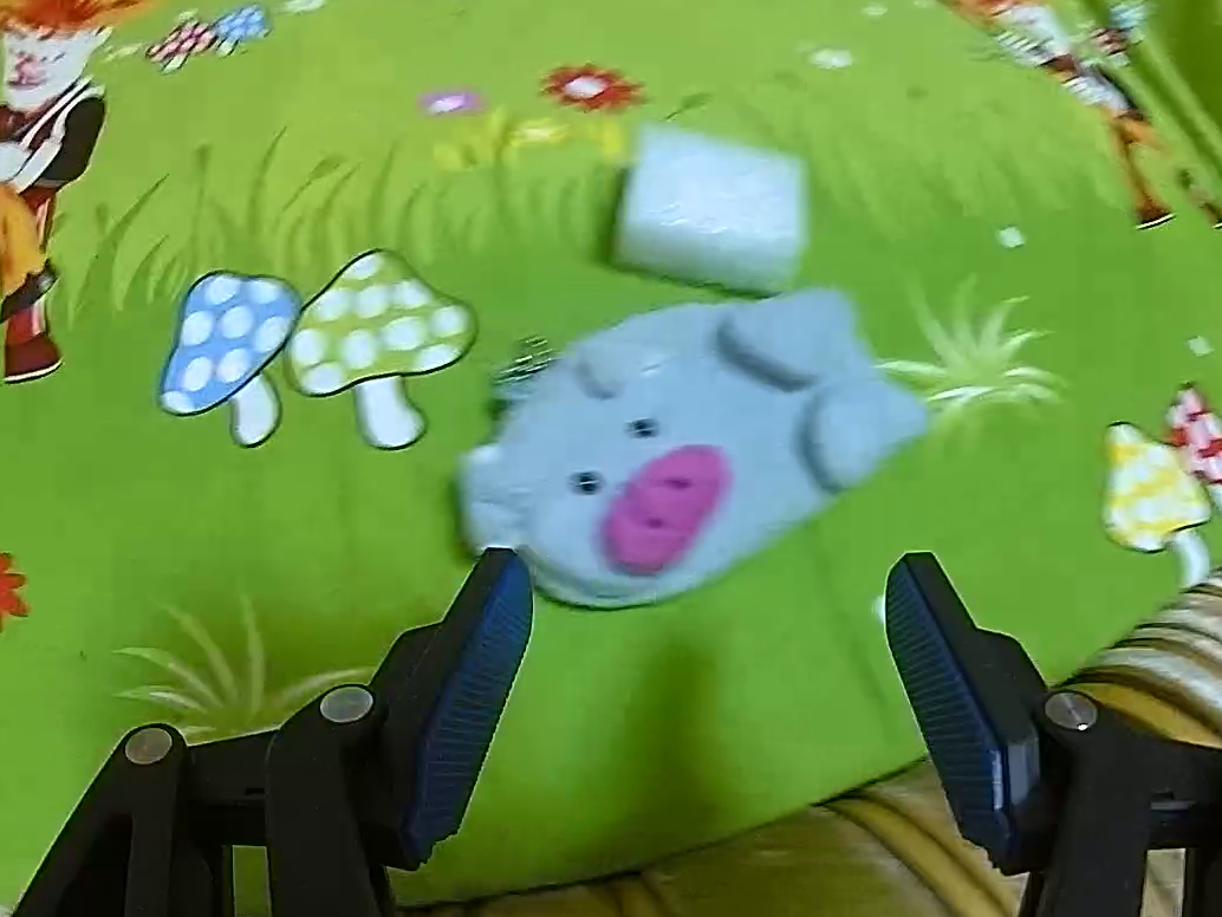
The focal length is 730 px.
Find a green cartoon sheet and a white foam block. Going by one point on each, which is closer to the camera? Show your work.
Green cartoon sheet: at (246, 596), depth: about 15.7 cm
White foam block: at (713, 212), depth: about 22.3 cm
Compare the depths: 15.7 < 22.3
Answer: green cartoon sheet
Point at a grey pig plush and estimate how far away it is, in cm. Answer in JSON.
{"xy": [683, 454], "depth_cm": 17.6}
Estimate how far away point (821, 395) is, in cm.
20.3
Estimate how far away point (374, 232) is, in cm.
22.0
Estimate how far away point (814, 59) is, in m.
0.328
